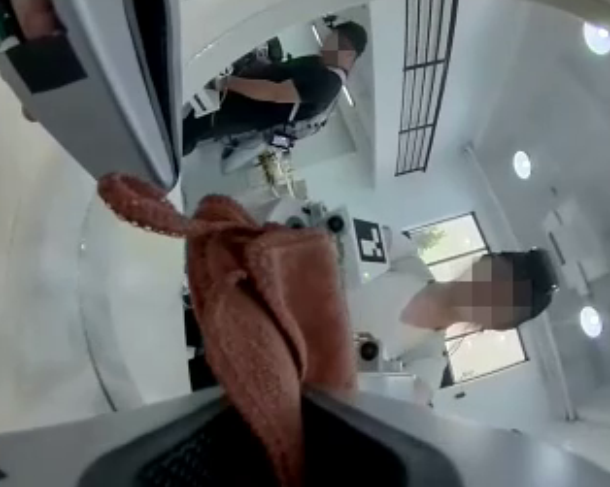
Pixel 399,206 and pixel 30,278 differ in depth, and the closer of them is pixel 30,278.
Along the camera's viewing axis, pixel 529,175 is sixteen feet out.
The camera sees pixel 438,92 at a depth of fifteen feet.
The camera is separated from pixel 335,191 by twenty-two feet.
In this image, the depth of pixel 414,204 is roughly twenty-one feet.
